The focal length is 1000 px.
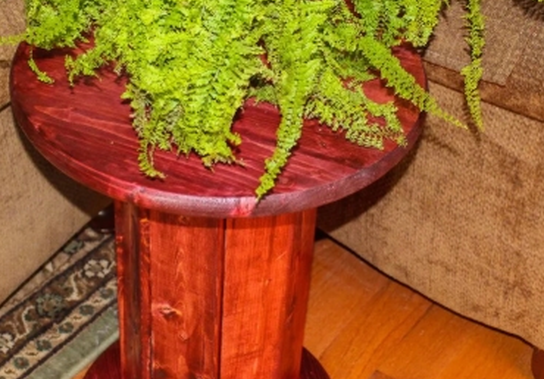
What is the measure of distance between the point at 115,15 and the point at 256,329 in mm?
515

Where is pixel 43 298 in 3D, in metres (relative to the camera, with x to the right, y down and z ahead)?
(-0.43, 0.20, 1.86)

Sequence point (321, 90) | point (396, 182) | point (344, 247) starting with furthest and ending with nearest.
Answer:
point (344, 247)
point (396, 182)
point (321, 90)

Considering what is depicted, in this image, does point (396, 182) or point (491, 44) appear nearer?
point (491, 44)

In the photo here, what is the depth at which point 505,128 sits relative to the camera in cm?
151

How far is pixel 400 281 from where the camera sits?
1.84 meters

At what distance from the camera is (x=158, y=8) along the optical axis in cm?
101

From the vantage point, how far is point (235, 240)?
126 centimetres

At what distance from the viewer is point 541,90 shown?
140 centimetres

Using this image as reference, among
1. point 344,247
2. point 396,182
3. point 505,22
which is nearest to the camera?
point 505,22

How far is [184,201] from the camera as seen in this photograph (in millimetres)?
1051

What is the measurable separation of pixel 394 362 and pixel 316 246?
331 mm

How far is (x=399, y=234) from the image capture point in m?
1.75

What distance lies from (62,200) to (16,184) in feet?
0.52

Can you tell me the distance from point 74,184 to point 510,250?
76cm

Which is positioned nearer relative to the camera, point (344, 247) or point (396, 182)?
point (396, 182)

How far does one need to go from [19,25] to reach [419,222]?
0.74 metres

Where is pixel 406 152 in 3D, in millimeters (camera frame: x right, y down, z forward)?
(156, -43, 1161)

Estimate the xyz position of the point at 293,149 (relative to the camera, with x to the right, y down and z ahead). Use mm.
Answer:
(24, -45, 1124)

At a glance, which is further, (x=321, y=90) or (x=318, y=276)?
(x=318, y=276)

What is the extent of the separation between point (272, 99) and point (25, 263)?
741 millimetres

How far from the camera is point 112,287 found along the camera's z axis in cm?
190

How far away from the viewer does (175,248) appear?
1.27 metres
